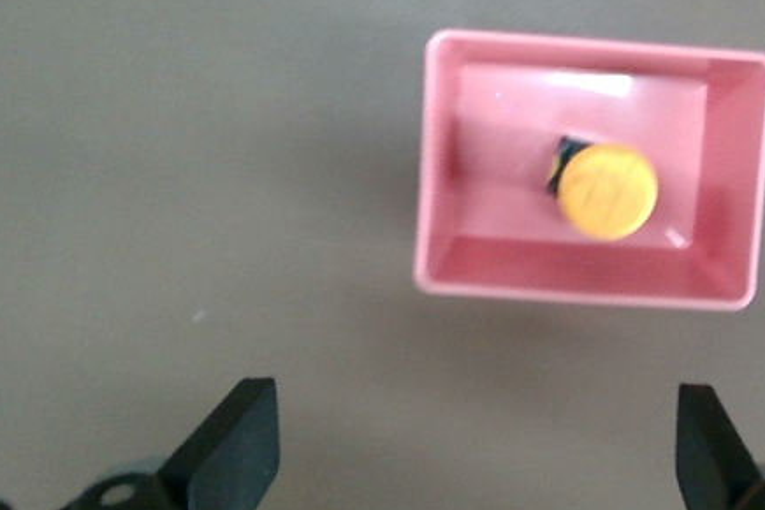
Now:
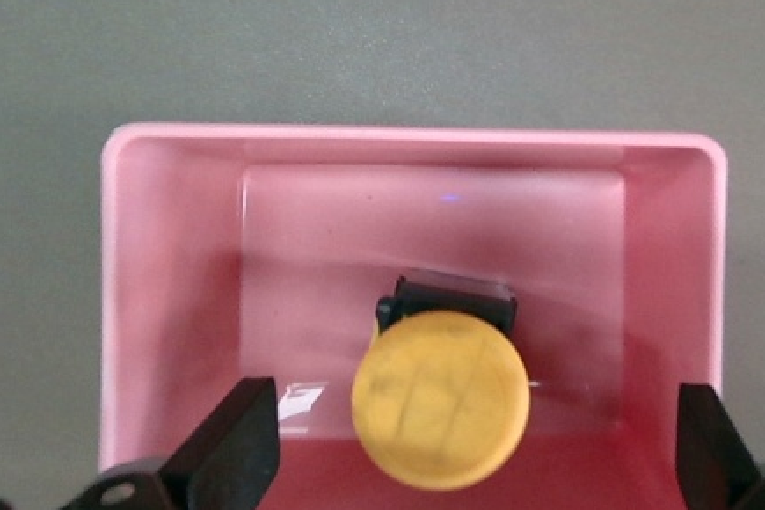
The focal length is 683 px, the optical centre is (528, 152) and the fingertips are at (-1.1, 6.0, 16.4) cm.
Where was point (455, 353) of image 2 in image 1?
[620, 163]
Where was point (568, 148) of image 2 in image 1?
[675, 58]
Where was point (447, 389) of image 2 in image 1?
[614, 182]
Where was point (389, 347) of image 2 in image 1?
[581, 160]
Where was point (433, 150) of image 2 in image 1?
[592, 55]
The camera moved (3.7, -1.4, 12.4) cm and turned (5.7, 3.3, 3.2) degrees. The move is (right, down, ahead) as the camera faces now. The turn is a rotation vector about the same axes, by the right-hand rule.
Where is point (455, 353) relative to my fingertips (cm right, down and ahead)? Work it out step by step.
In image 1: (620, 163)
Lens distortion: small
With the camera's turn undone = (620, 163) rotated by (-5.7, -3.3, -3.2) degrees = (583, 227)
Parallax in x = 583 - 455 = 128 px
Pixels from centre = 583 - 528 = 55 px
Depth = (focal length * move right - pixels from centre * move ahead) / parallax = (683 * 3.7 - 55 * 12.4) / 128 = (2527.1 - 682) / 128 = 1845.1 / 128 = 14.4 cm
Right of the camera = (x - centre x) * depth / focal length = (455 - 528) * 14.4 / 683 = -1.5 cm
Down from the camera = (y - centre y) * depth / focal length = (353 - 152) * 14.4 / 683 = 4.2 cm
From the fingertips = (right, down, depth) - fingertips = (-1.5, 4.2, 14.4) - (-1.1, 6.0, 16.4) = (-0.4, -1.8, -2.0) cm
Is that point where the fingertips would close? no
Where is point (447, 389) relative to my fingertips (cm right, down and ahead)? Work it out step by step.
In image 1: (614, 182)
Lens distortion: small
With the camera's turn undone = (614, 182) rotated by (-5.7, -3.3, -3.2) degrees = (578, 246)
Parallax in y = 246 - 389 = -143 px
Pixels from centre = 246 - 152 = 94 px
Depth = (focal length * move down - pixels from centre * move ahead) / parallax = (683 * (-1.4) - 94 * 12.4) / (-143) = (-956.2 - 1165.6) / (-143) = -2121.8 / (-143) = 14.8 cm
Right of the camera = (x - centre x) * depth / focal length = (447 - 528) * 14.8 / 683 = -1.8 cm
Down from the camera = (y - centre y) * depth / focal length = (389 - 152) * 14.8 / 683 = 5.1 cm
From the fingertips = (right, down, depth) - fingertips = (-1.8, 5.1, 14.8) - (-1.1, 6.0, 16.4) = (-0.7, -0.9, -1.6) cm
Is that point where the fingertips would close? yes
